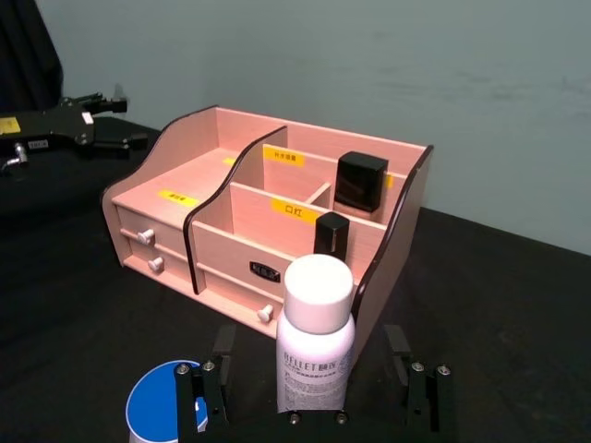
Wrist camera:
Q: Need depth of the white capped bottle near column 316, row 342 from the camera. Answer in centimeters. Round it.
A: 18cm.
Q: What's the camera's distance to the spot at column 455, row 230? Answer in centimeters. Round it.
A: 49cm.
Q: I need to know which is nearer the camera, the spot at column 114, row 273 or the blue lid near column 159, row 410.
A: The blue lid near column 159, row 410.
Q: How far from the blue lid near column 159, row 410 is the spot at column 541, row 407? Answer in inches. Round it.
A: 11in.
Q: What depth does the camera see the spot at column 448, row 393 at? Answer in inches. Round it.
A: 5in.
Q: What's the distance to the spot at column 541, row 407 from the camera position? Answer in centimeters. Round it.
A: 28cm.
